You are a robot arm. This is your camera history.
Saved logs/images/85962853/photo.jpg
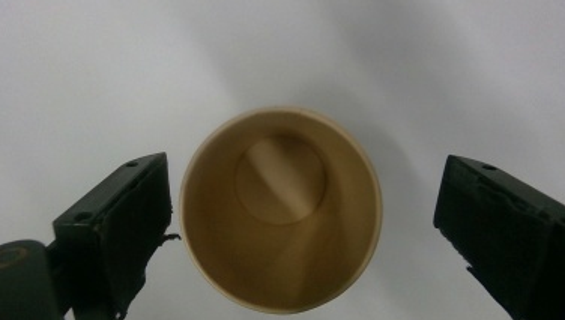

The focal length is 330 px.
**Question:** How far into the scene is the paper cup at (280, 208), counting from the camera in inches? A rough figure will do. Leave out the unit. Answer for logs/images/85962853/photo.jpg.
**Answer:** 8

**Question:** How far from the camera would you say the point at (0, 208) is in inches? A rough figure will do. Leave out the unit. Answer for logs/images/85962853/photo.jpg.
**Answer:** 8

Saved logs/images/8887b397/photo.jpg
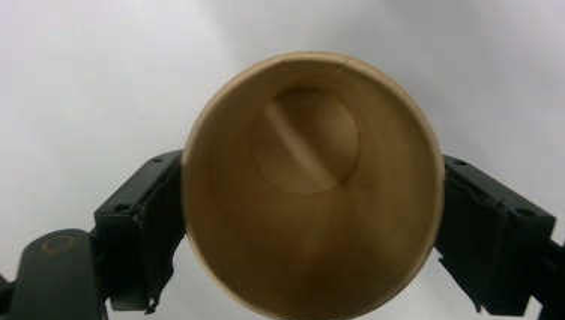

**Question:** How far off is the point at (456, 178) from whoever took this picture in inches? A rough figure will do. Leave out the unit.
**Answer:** 3

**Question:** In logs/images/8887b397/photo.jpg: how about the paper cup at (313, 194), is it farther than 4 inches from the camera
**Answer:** yes

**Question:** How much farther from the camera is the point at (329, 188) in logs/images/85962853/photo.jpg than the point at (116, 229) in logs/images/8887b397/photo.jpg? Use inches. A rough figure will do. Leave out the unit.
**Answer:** 5

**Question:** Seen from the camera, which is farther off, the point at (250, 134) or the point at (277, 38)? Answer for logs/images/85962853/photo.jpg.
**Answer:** point at (277, 38)

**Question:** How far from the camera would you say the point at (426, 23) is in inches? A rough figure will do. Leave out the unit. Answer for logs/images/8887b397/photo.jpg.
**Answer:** 6

